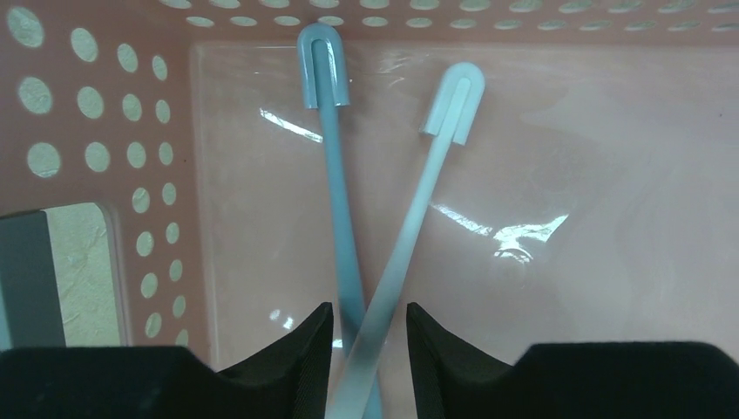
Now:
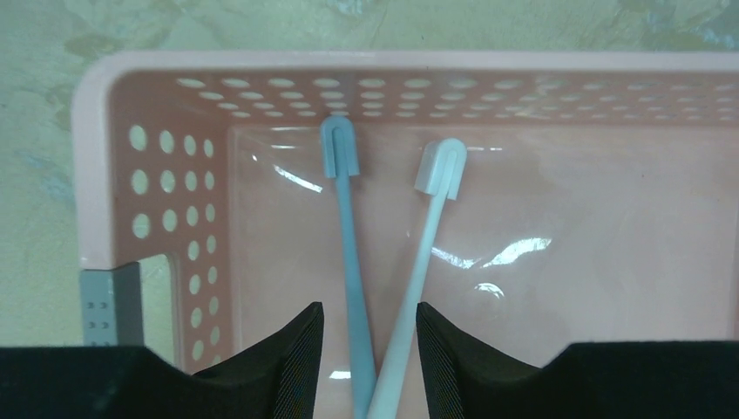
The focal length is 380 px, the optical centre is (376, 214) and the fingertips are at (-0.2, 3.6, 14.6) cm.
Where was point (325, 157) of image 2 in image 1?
[304, 80]
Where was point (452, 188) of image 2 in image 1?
[461, 129]
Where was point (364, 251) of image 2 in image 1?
[357, 206]
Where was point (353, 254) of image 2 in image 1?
[345, 210]
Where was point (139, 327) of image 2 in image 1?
[53, 297]
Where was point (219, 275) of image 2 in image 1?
[182, 233]
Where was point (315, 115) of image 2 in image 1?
[298, 24]
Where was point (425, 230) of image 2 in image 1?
[422, 183]
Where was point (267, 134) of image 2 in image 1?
[239, 55]
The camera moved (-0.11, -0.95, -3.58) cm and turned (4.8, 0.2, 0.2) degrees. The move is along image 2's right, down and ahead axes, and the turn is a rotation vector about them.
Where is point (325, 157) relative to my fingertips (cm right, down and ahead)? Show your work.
In image 1: (304, 80)
Lens distortion: small
With the camera's turn undone = (304, 80) rotated by (-4.8, -0.2, -0.2) degrees = (304, 115)
Parallax in y = 115 - 157 = -42 px
Pixels from centre = 115 - 214 = -99 px
Depth = (focal length * move down - pixels from centre * move ahead) / parallax = (380 * (-0.95) - (-99) * (-3.58)) / (-42) = (-361 - 354.42) / (-42) = -715.42 / (-42) = 17.0 cm
Right of the camera = (x - centre x) * depth / focal length = (325 - 376) * 17.0 / 380 = -2.3 cm
Down from the camera = (y - centre y) * depth / focal length = (157 - 214) * 17.0 / 380 = -2.5 cm
Offset = (right, down, depth) - fingertips = (-2.3, -2.5, 17.0) - (-0.2, 3.6, 14.6) = (-2.1, -6.1, 2.4) cm
Would closing now pinch that exact spot? no
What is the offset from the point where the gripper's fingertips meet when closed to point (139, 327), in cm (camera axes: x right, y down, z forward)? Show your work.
In image 1: (53, 297)
Lens distortion: small
With the camera's turn undone = (53, 297) rotated by (-4.8, -0.2, -0.2) degrees = (44, 333)
Parallax in x = 44 - 139 = -95 px
Pixels from centre = 44 - 376 = -332 px
Depth = (focal length * move right - pixels from centre * move ahead) / parallax = (380 * (-0.11) - (-332) * (-3.58)) / (-95) = (-41.8 - 1188.56) / (-95) = -1230.36 / (-95) = 13.0 cm
Right of the camera = (x - centre x) * depth / focal length = (139 - 376) * 13.0 / 380 = -8.1 cm
Down from the camera = (y - centre y) * depth / focal length = (327 - 214) * 13.0 / 380 = 3.9 cm
Offset = (right, down, depth) - fingertips = (-8.1, 3.9, 13.0) - (-0.2, 3.6, 14.6) = (-7.9, 0.3, -1.6) cm
Would closing now pinch that exact spot? no
